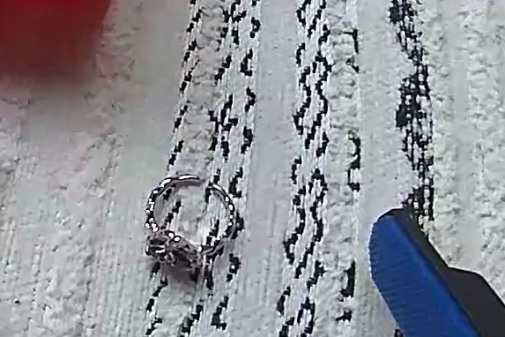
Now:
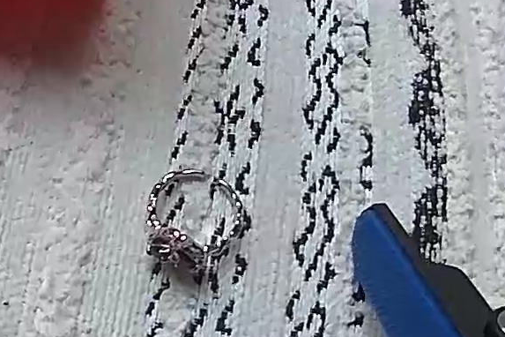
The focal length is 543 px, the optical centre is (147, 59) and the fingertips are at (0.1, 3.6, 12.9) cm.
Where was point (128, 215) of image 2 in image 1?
[128, 218]
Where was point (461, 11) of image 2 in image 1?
[449, 16]
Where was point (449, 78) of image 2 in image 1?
[436, 82]
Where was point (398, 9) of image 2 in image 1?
[387, 16]
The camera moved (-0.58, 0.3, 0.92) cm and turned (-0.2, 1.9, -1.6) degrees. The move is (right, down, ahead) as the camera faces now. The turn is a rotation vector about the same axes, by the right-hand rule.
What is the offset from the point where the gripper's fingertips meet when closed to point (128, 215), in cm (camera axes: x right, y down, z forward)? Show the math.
In image 1: (128, 218)
Lens distortion: small
Without the rotation = (128, 218) rotated by (0.2, -1.9, 1.6) degrees = (106, 215)
Disparity in x = 106 − 128 = -22 px
Pixels from centre = 106 − 147 = -41 px
Depth = (focal length × move right − pixels from centre × move ahead) ÷ disparity = (543 × (-0.58) − (-41) × 0.92) ÷ (-22) = (-314.94 − (-37.72)) ÷ (-22) = -277.22 ÷ (-22) = 12.6 cm
Right of the camera = (x − centre x) × depth ÷ focal length = (128 − 147) × 12.6 ÷ 543 = -0.4 cm
Down from the camera = (y − centre y) × depth ÷ focal length = (215 − 59) × 12.6 ÷ 543 = 3.6 cm
Offset = (right, down, depth) − fingertips = (-0.4, 3.6, 12.6) − (0.1, 3.6, 12.9) = (-0.5, 0.0, -0.3) cm
Between the fingers? yes
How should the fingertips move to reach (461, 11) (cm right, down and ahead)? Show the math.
In image 1: (449, 16)
Lens distortion: too large to triangulate
Estimated depth ≈ 14.5 cm
Right of the camera ≈ 9.5 cm
Down from the camera ≈ -1.4 cm
Offset = (right, down, depth) − fingertips = (9.5, -1.4, 14.5) − (0.1, 3.6, 12.9) = (9.4, -5.0, 1.6) cm
Between the fingers? no
